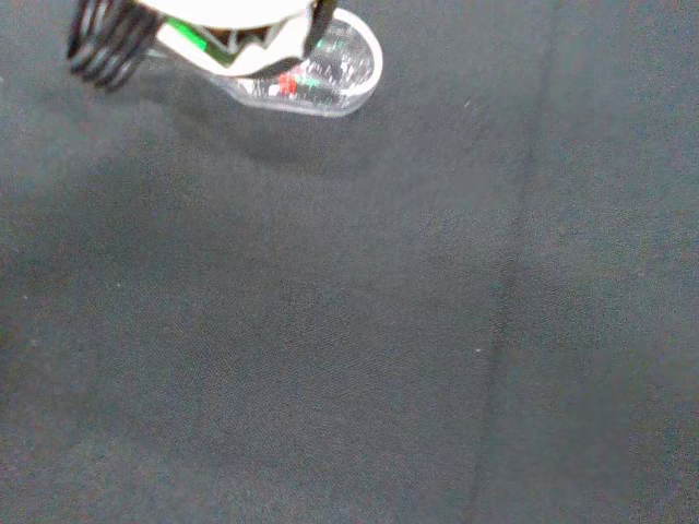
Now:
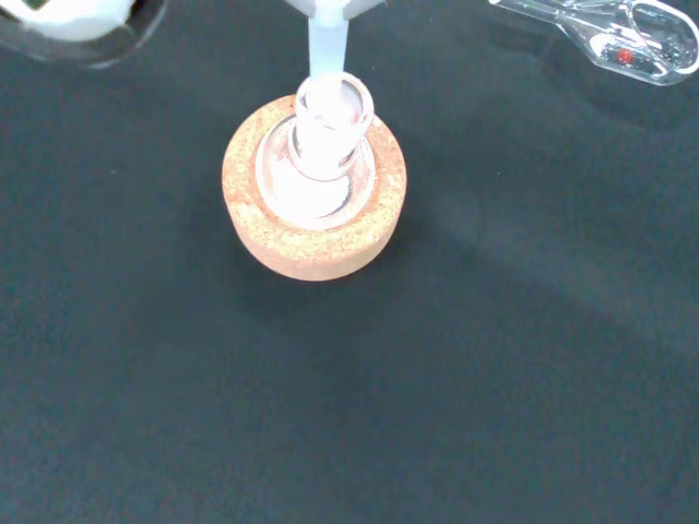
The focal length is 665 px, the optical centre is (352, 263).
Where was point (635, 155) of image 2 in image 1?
[317, 215]
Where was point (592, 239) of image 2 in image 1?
[270, 348]
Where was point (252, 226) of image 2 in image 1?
out of view
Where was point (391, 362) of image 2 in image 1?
out of view
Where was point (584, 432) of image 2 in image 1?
out of view
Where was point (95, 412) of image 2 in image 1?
out of view
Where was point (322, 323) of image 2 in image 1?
out of view
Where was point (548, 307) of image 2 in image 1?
[213, 470]
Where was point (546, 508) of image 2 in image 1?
out of view
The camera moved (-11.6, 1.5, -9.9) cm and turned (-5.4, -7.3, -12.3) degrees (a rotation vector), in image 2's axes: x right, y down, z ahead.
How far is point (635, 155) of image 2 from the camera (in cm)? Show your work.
Same point in image 1: (317, 215)
Lens distortion: small
Corrected for the turn = (317, 215) rotated by (5.4, 7.3, 12.3) degrees = (419, 154)
Shift in x = 419 − 635 = -216 px
Pixels from centre = 419 − 352 = 67 px
Depth = (focal length × move right − pixels from centre × move ahead) / shift = (665 × (-11.6) − 67 × (-9.9)) / (-216) = (-7714 − (-663.3)) / (-216) = -7050.7 / (-216) = 32.6 cm
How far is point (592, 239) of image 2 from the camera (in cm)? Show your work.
Same point in image 1: (270, 348)
Lens distortion: small
Corrected for the turn = (270, 348) rotated by (5.4, 7.3, 12.3) degrees = (346, 275)
Shift in x = 346 − 592 = -246 px
Pixels from centre = 346 − 352 = -6 px
Depth = (focal length × move right − pixels from centre × move ahead) / shift = (665 × (-11.6) − (-6) × (-9.9)) / (-246) = (-7714 − 59.4) / (-246) = -7773.4 / (-246) = 31.6 cm
